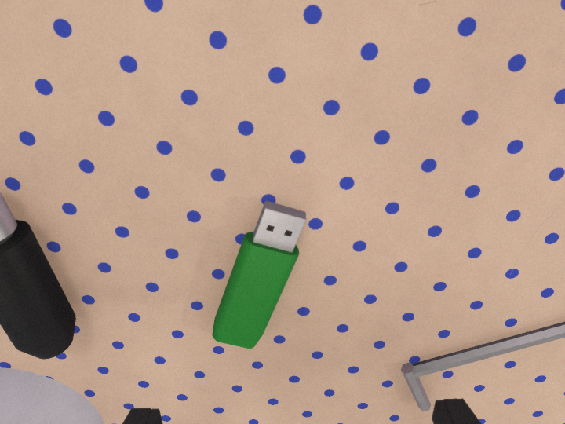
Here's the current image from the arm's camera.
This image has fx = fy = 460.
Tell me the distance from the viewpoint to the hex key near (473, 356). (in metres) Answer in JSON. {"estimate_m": 0.16}
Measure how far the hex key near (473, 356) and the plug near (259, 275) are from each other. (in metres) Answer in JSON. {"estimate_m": 0.08}
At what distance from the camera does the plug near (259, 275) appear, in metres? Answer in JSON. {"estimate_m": 0.14}
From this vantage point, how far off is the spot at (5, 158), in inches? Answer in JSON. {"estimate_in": 5}
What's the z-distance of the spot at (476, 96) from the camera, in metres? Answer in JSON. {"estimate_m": 0.11}
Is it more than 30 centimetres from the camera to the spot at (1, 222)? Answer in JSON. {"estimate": false}
